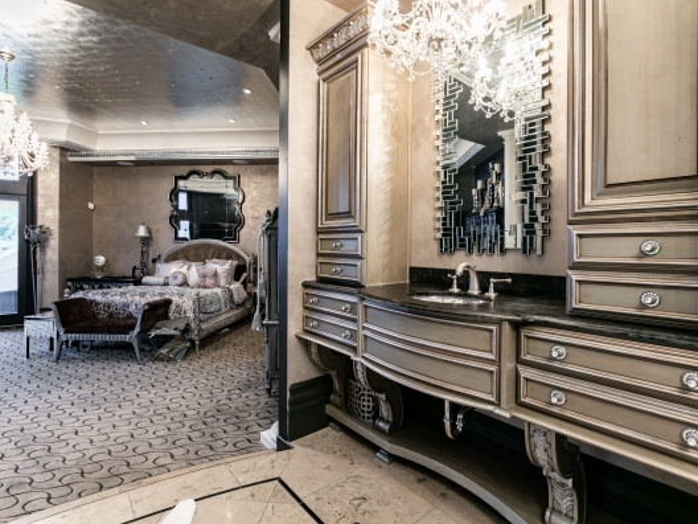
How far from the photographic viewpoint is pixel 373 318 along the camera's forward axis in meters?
2.02

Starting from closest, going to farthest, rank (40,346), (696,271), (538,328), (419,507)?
(696,271), (538,328), (419,507), (40,346)

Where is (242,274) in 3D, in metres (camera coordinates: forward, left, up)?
(7.48, 2.06, -0.24)

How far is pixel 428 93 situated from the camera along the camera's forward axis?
2571mm

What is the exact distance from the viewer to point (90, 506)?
6.52 ft

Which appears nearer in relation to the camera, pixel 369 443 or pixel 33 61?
pixel 369 443

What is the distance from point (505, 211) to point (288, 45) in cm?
176

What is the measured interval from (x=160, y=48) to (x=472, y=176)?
3.86 m

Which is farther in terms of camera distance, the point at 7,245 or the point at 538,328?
the point at 7,245

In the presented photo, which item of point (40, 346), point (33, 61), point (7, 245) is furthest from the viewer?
point (7, 245)

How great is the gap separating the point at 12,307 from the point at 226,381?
5.39m

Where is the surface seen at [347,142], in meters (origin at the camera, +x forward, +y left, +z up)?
(2.43, 0.01, 0.76)

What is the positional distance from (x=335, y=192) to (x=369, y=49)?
878mm

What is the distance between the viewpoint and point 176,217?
784 cm

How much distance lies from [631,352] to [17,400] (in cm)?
476

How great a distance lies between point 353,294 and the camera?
2196 millimetres

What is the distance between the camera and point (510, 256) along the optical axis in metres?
2.13

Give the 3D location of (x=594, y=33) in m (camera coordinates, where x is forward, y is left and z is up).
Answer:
(1.37, -0.89, 0.82)

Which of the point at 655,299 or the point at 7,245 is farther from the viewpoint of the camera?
the point at 7,245

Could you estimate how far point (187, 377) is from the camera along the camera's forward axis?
4.27 m

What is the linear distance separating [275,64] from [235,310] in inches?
173

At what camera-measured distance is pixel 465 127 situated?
7.68ft

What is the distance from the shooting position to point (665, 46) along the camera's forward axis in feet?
4.04
